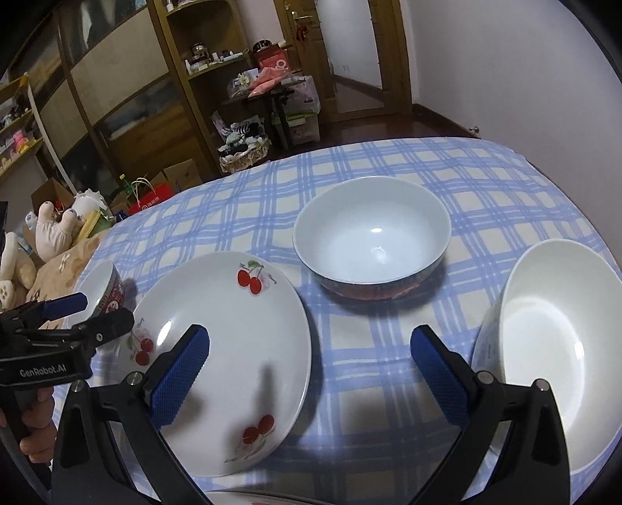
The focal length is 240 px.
<question>the depth at point column 322, row 173?</question>
<answer>30.2 cm</answer>
<question>whats closer to the camera point column 236, row 289 or point column 458, row 357</question>
<answer>point column 458, row 357</answer>
<question>Which one's further back, point column 251, row 56 or point column 505, row 282?</question>
<answer>point column 251, row 56</answer>
<question>Find the depth of point column 261, row 428.</question>
<answer>12.4 cm</answer>
